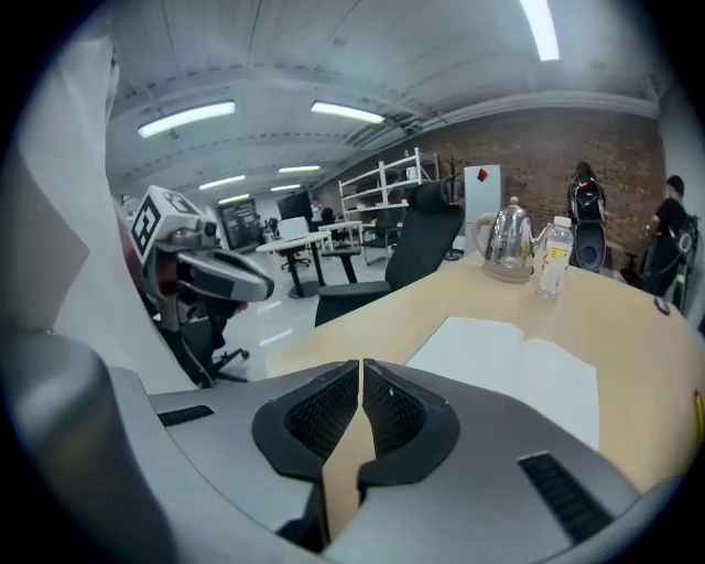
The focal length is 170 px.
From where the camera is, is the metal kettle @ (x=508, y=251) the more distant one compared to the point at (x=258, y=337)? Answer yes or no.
No.
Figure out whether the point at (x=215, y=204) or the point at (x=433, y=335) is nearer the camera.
The point at (x=433, y=335).
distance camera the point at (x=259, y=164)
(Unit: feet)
11.5 feet.
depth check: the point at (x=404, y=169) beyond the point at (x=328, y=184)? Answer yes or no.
No.
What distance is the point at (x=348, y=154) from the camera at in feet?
12.8 feet.
